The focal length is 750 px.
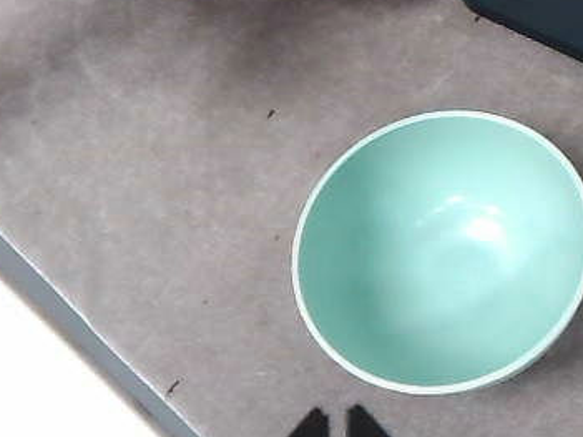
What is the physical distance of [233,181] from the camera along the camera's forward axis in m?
0.413

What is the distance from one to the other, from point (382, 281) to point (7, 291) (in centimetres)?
22.8

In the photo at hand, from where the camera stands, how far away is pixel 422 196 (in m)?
0.348

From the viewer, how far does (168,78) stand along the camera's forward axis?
465 mm

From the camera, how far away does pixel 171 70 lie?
1.531 ft

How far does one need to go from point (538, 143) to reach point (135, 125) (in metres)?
0.249

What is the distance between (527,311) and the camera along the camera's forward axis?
1.030 feet

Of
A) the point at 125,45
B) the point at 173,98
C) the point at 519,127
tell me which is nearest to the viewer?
the point at 519,127

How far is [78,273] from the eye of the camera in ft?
1.404

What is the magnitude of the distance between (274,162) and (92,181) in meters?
0.119

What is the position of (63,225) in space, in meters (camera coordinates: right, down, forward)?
(-0.133, 0.004, 0.447)

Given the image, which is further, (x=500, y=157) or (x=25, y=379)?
(x=25, y=379)

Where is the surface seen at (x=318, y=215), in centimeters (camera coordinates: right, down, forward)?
(1.2, -0.1, 33.7)

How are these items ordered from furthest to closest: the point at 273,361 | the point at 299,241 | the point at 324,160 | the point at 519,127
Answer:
1. the point at 324,160
2. the point at 273,361
3. the point at 299,241
4. the point at 519,127

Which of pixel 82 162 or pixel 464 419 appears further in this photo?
pixel 82 162

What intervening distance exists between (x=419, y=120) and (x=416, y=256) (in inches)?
2.57

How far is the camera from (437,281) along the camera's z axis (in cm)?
34.2

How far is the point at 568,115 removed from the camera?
1.155 ft

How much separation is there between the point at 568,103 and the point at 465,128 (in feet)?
0.214

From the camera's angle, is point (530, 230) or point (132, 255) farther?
point (132, 255)

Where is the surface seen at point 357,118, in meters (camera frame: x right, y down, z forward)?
(0.035, -0.053, 0.398)

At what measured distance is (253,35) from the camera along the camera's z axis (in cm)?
45.2

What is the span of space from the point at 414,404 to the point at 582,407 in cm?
7.1
